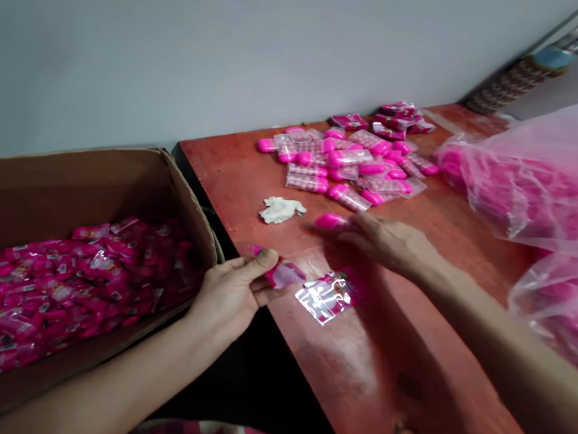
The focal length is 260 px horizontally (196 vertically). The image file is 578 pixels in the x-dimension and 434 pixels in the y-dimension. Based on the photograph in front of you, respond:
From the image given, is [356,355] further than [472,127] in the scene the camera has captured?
No

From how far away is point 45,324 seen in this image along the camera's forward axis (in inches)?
20.58

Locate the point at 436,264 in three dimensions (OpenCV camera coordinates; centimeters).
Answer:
(14.8, 6.2, 31.2)

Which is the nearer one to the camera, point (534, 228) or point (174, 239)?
point (534, 228)

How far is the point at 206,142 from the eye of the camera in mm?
443

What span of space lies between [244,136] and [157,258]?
412mm

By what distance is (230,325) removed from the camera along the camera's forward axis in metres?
0.248

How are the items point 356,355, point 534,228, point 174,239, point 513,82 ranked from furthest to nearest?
point 513,82
point 174,239
point 534,228
point 356,355

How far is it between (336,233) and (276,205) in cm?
10.2

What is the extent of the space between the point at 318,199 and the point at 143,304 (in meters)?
0.515

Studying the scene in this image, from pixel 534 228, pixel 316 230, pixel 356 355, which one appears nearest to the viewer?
pixel 356 355

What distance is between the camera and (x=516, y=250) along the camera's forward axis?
505mm

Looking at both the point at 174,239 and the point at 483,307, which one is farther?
the point at 174,239

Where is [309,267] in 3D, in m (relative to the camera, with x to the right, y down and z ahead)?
(0.023, 0.086, 0.368)

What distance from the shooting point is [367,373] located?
1.079 feet

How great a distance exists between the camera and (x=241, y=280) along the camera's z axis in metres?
0.264

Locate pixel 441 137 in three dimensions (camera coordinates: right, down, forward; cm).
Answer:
(35.3, -25.3, 65.6)

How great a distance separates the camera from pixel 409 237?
33.2 cm

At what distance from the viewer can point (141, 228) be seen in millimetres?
603

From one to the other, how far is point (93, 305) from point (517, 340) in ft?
2.283

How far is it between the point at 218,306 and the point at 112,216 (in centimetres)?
53.8

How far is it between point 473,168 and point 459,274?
294 millimetres

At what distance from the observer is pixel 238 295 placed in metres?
0.258
